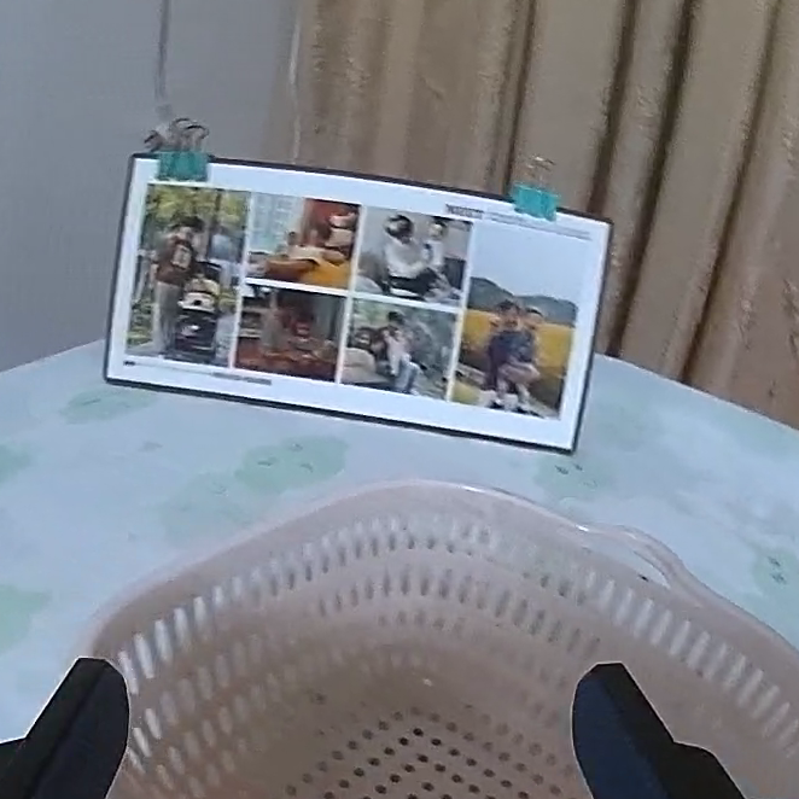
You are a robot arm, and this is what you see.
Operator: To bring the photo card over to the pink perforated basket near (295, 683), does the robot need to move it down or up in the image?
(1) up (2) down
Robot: 2
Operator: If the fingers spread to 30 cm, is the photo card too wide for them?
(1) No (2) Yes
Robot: 1
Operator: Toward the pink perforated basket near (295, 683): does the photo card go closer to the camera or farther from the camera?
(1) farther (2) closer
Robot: 2
